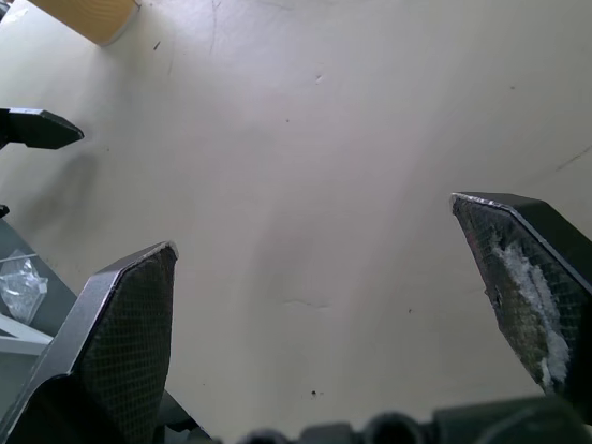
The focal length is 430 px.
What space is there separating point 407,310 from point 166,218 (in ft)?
0.397

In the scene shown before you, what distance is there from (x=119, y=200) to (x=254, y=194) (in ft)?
0.299

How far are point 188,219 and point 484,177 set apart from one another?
12.3cm

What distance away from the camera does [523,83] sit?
14.1 centimetres

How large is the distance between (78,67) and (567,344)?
37.2cm

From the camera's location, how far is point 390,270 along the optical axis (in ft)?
0.451

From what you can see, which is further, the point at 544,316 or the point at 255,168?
the point at 255,168

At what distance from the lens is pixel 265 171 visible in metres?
0.180

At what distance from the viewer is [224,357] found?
0.153 meters

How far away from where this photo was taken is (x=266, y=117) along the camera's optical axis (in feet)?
0.635

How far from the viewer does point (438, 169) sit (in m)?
0.143

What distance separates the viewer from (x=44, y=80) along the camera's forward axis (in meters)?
0.358

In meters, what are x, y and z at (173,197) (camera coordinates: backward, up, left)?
(-0.203, 0.012, 0.060)

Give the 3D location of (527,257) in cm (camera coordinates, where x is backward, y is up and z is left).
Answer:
(-7.3, -0.6, -3.9)

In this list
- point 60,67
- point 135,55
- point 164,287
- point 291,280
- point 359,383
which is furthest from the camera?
point 60,67

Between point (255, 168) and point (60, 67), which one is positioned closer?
point (255, 168)

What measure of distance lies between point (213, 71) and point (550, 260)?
0.203 meters

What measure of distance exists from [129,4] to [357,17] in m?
0.209

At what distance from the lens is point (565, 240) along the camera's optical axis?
6.9 cm

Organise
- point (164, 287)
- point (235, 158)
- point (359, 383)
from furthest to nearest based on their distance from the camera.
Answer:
1. point (235, 158)
2. point (359, 383)
3. point (164, 287)

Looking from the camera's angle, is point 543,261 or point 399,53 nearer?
point 543,261

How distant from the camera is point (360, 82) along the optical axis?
17.4 cm

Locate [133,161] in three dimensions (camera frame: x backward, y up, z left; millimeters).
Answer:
(-233, 34, 91)
